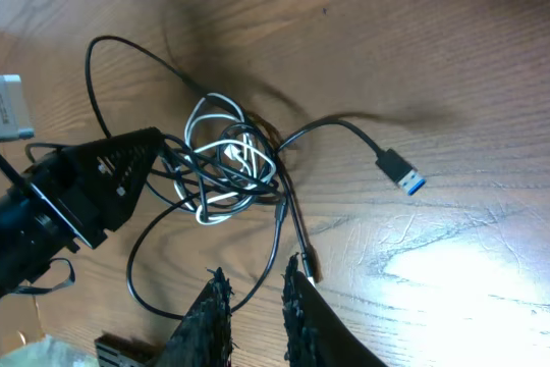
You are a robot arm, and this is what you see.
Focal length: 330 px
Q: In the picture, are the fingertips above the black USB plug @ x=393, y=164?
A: No.
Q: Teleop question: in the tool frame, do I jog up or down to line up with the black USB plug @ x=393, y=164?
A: The gripper should go down.
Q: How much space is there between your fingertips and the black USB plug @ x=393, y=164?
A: It's 20.5 centimeters.
